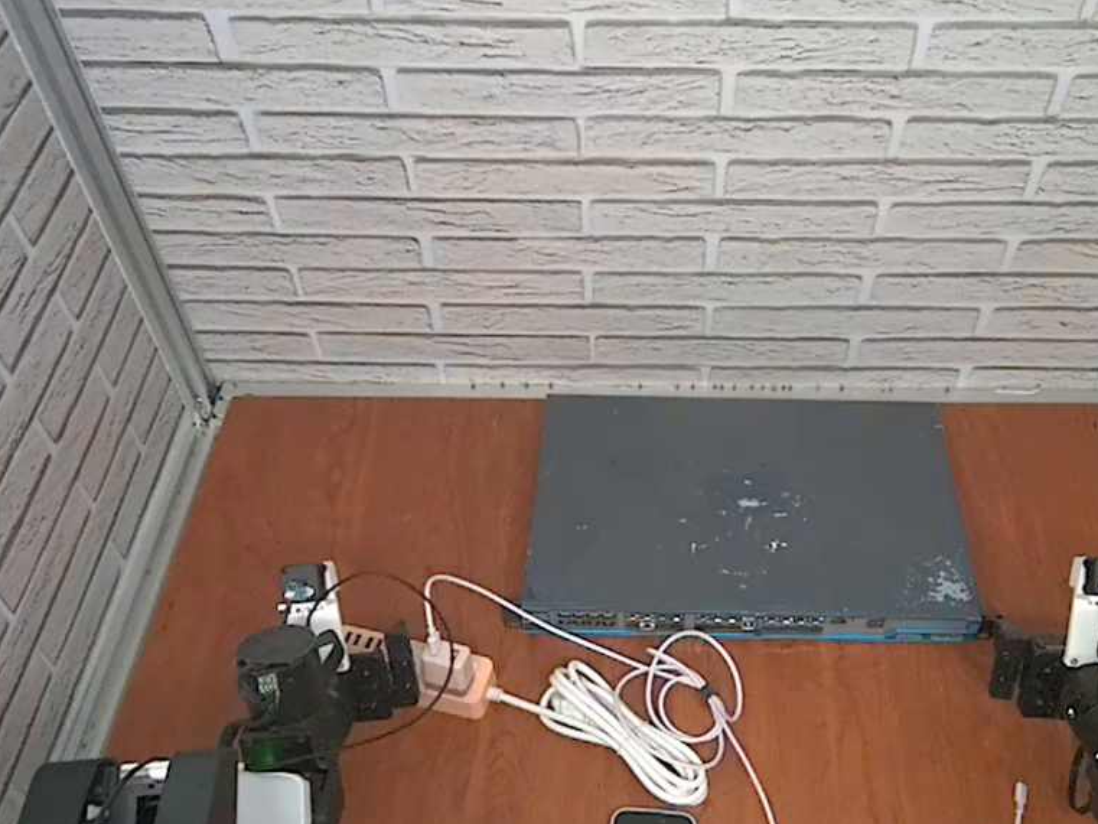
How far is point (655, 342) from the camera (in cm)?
121.5
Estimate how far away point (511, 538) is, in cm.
109.9
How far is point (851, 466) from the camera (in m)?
1.114
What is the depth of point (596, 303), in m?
1.170
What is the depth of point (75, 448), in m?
1.012
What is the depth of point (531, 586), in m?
1.008
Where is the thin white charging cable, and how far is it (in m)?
(720, 733), 0.951 m
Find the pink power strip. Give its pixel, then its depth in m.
(471, 703), 0.950 m
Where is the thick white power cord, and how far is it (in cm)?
(577, 699), 93.3 cm
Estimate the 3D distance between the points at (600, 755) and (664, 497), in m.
0.280
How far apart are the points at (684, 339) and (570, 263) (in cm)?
16.9
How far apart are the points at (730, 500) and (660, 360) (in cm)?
23.3
